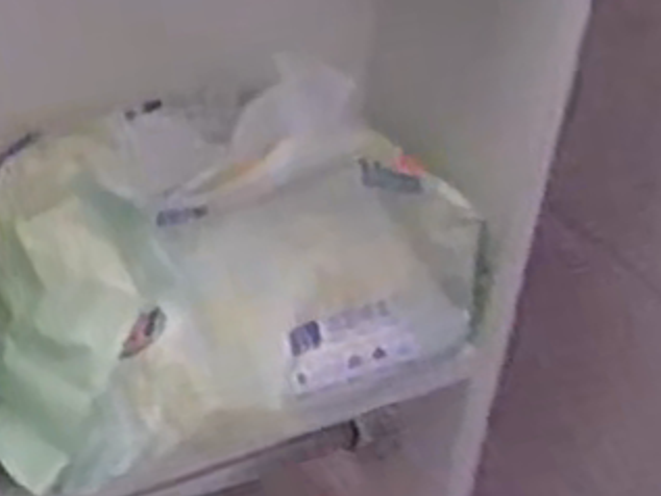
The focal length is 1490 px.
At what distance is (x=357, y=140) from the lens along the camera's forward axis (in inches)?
22.47

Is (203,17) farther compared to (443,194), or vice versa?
(203,17)

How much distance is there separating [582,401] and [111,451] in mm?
310

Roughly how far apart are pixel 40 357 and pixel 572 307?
316 mm

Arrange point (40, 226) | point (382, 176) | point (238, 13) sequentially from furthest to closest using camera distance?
1. point (238, 13)
2. point (382, 176)
3. point (40, 226)

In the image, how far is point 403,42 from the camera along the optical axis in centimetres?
63.9

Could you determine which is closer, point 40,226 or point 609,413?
point 40,226

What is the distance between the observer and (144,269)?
1.730 feet

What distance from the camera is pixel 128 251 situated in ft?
1.721

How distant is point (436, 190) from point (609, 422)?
0.218 m

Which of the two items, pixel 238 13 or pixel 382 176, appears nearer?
pixel 382 176

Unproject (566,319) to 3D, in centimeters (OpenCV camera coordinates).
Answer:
(11.7, 3.6, 74.4)

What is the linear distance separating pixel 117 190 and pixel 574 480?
340mm

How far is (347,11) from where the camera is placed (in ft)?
2.160

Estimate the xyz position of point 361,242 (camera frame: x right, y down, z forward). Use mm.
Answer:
(12, -2, 582)

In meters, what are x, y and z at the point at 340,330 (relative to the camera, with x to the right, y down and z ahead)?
(0.004, 0.032, 0.583)

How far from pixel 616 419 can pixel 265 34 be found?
0.254m

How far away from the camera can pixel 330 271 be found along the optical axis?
1.901 ft

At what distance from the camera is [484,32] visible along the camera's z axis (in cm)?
59.8

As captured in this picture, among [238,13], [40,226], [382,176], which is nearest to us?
[40,226]

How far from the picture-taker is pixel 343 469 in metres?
0.760

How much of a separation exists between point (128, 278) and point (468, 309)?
0.524 feet

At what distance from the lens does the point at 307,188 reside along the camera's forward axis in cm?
56.7
